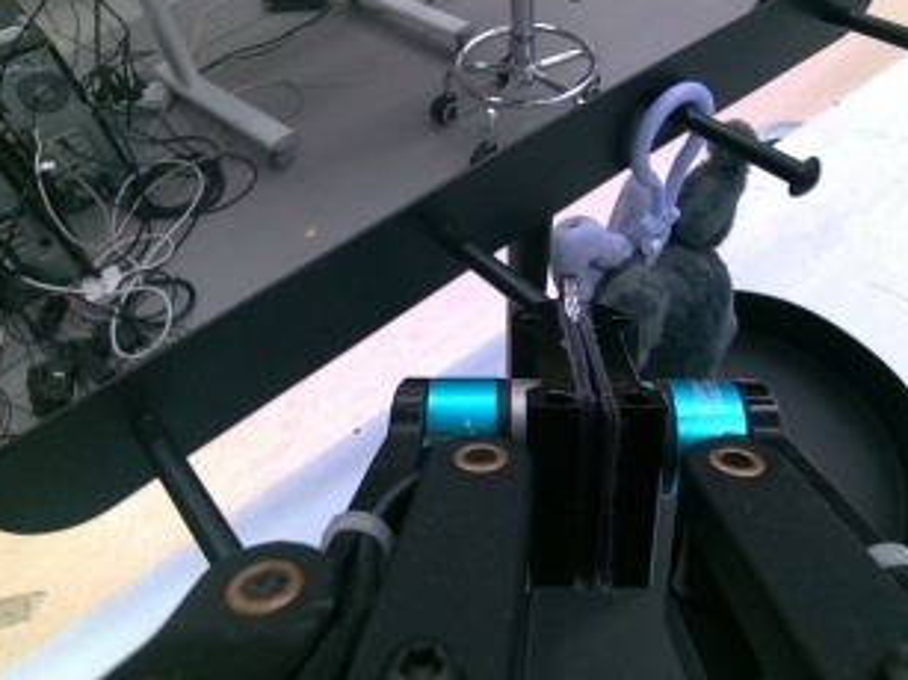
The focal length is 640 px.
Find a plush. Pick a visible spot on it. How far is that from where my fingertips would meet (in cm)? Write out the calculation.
Where the fingertips would meet: at (560, 367), depth ≈ 11.4 cm
Plush: at (672, 291), depth ≈ 18.5 cm
Forward = object depth - fingertip depth = 18.5 - 11.4 = 7.1 cm
Right of the fingertips ≈ 3.8 cm
Down from the fingertips ≈ -1.7 cm
Straight-line distance = sqrt(forward^2 + right^2 + down^2) = sqrt(7.1^2 + 3.8^2 + (-1.7)^2) = 8.2 cm
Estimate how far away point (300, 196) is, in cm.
140.9
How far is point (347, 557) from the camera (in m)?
0.063
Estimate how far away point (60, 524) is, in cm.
10.8
